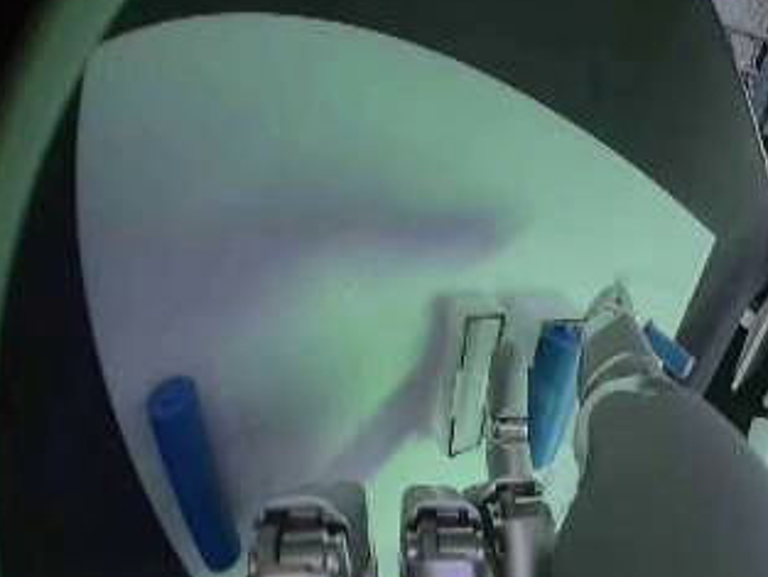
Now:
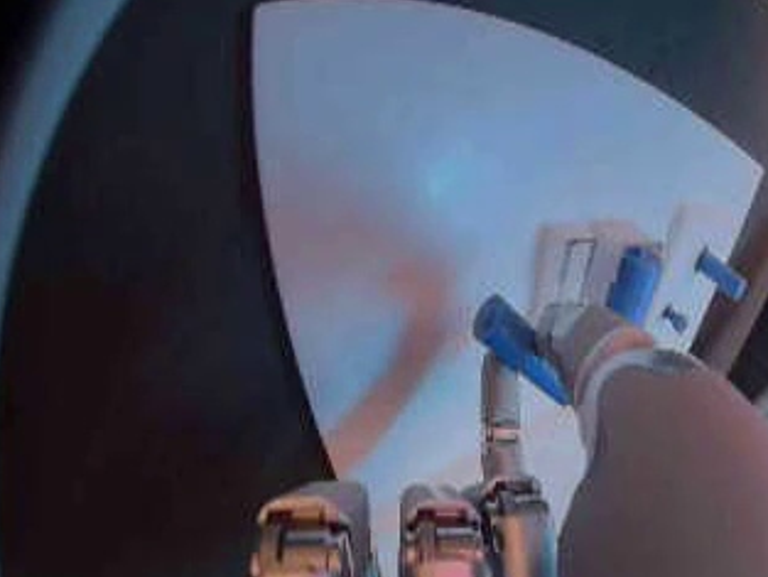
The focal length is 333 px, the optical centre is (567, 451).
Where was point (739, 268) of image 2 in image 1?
[687, 343]
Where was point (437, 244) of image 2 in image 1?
[297, 320]
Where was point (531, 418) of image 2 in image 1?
hidden
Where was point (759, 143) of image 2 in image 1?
[709, 205]
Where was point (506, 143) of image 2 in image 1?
[384, 193]
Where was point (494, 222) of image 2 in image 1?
[371, 292]
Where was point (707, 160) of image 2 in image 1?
[652, 224]
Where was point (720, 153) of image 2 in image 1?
[666, 217]
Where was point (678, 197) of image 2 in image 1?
[616, 265]
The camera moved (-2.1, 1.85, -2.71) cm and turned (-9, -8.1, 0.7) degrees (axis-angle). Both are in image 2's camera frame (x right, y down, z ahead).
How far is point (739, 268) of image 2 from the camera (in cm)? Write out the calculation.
Same point in image 1: (687, 343)
Lens distortion: too large to triangulate
Depth ~ 37.0 cm
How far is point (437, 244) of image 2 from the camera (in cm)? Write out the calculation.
Same point in image 1: (297, 320)
Lens distortion: too large to triangulate
Depth ~ 10.7 cm
